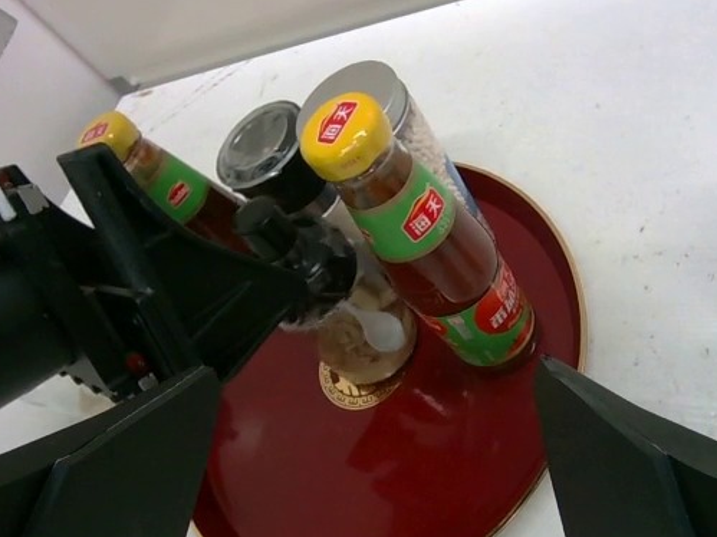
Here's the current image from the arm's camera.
Question: depth of the surface at (512, 325)
Give it in mm. Format: JSON
Answer: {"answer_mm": 293}

Question: what is distance of the surface at (12, 195) to the camera
Give it in mm. Format: JSON
Answer: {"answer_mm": 195}

Question: Would you say the surface at (334, 338) or the surface at (507, 36) is farther from the camera? Format: JSON
Answer: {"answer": "surface at (507, 36)"}

Question: Give me the range from the camera to the surface at (214, 384). Give it in mm. Format: JSON
Answer: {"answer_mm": 147}

